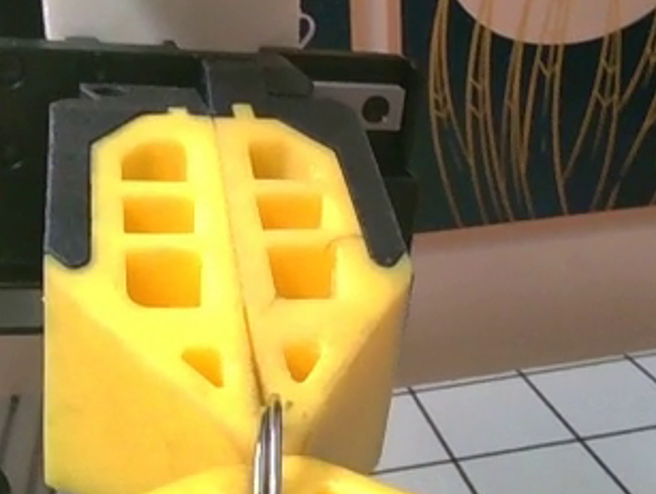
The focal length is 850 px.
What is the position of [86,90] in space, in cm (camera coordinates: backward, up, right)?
(-14.8, 2.8, -4.4)

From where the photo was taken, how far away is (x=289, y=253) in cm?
11.8

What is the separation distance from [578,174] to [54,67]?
714 millimetres

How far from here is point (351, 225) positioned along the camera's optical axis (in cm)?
12.5

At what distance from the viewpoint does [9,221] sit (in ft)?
0.516

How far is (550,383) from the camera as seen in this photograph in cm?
75.0

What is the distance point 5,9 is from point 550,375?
2.069 feet

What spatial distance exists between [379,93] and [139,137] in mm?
67

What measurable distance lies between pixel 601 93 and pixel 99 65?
0.702m

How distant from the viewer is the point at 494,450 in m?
0.665

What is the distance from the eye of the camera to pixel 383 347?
0.115 m

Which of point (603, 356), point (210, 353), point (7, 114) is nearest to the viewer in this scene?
point (210, 353)

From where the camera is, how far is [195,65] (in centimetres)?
15.7

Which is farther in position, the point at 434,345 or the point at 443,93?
the point at 434,345

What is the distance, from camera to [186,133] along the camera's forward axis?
133 millimetres

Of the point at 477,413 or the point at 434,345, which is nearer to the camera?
the point at 477,413

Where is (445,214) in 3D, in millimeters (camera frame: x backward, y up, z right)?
(-787, 30, 106)

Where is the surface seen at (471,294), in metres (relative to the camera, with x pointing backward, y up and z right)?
(-0.814, -0.043, 0.133)

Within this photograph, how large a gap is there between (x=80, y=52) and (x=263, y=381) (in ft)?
0.258

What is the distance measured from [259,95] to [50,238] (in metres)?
0.052

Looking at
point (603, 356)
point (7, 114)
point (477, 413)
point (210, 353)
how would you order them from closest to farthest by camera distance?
1. point (210, 353)
2. point (7, 114)
3. point (477, 413)
4. point (603, 356)

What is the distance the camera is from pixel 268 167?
0.449ft

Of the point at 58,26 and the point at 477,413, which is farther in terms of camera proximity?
the point at 477,413
